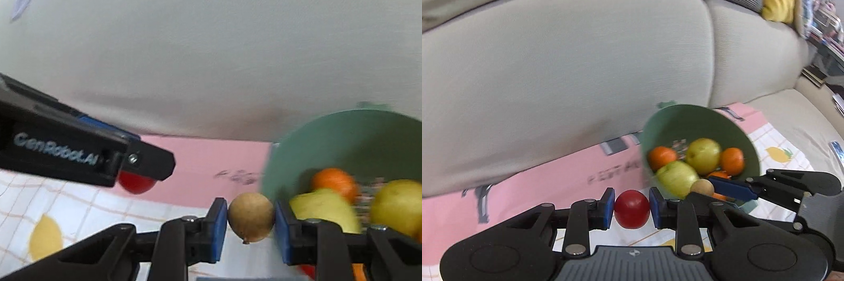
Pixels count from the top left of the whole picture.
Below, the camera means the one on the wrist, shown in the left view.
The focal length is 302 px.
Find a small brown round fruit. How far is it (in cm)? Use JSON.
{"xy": [250, 217], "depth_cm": 13.6}
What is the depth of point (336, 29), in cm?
32.2
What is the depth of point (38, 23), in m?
0.42
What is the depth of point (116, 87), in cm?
41.4
